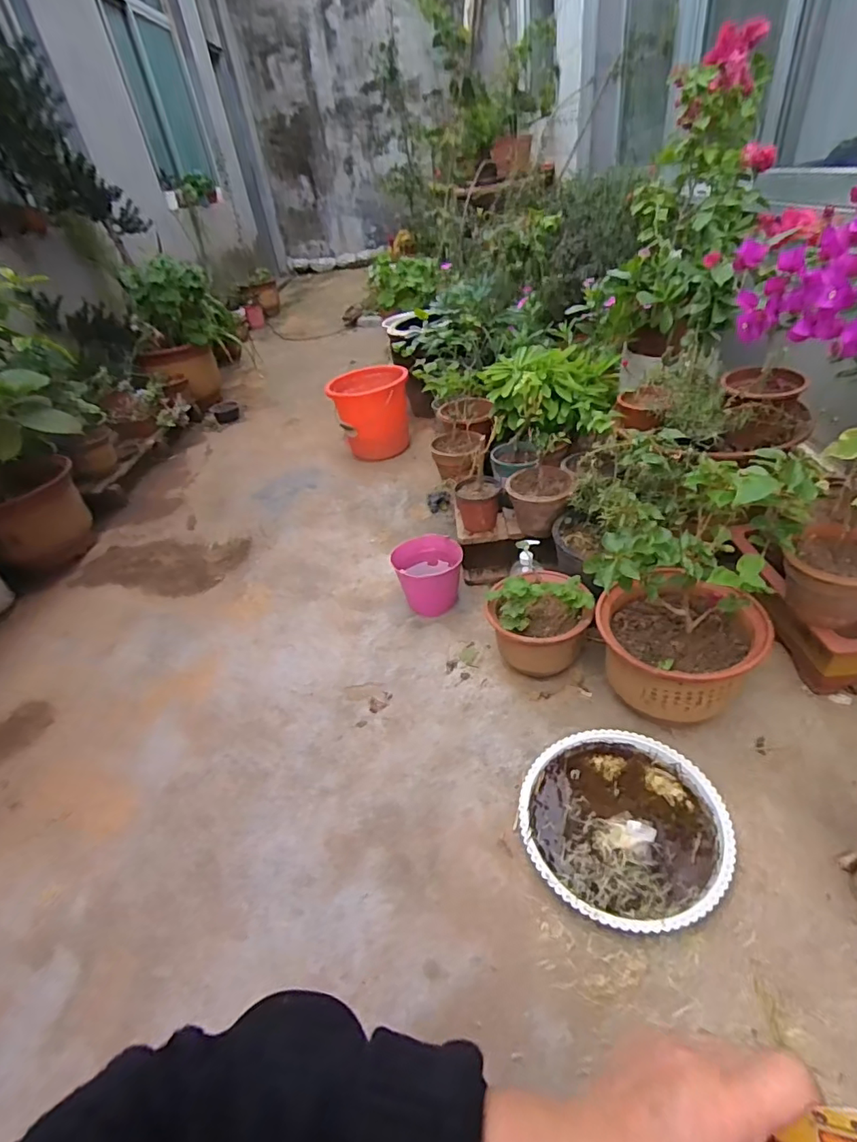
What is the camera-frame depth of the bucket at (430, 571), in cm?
135.5
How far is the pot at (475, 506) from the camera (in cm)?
132.1
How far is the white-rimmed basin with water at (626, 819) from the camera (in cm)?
85.6
